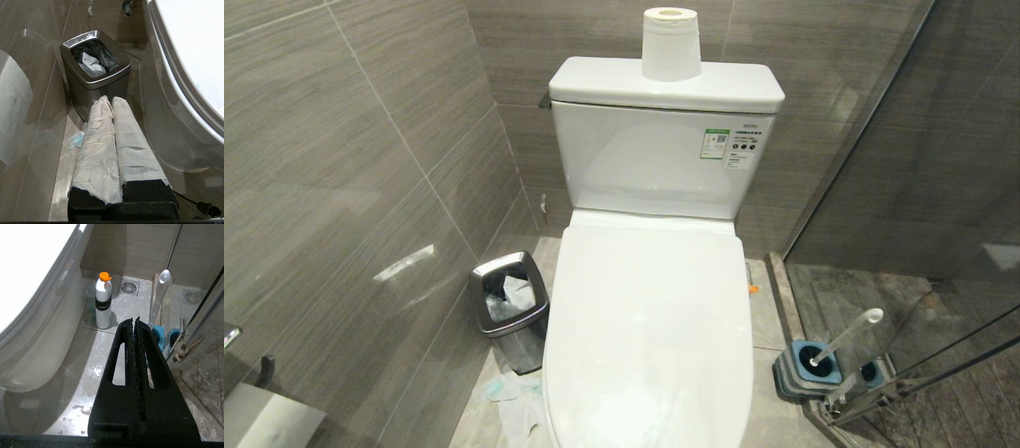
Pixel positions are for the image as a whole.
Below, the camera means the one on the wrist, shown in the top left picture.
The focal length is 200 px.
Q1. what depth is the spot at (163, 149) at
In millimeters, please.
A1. Roughly 597 mm from the viewpoint.

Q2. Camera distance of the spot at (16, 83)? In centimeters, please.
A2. Somewhere near 20.0 cm.

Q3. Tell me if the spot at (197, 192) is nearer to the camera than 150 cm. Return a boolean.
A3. true

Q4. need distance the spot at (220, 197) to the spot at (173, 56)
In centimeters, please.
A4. ~47.5 cm

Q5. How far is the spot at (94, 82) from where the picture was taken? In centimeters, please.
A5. Estimated at 54.5 cm.

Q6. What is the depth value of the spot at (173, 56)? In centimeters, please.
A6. Around 43.0 cm.

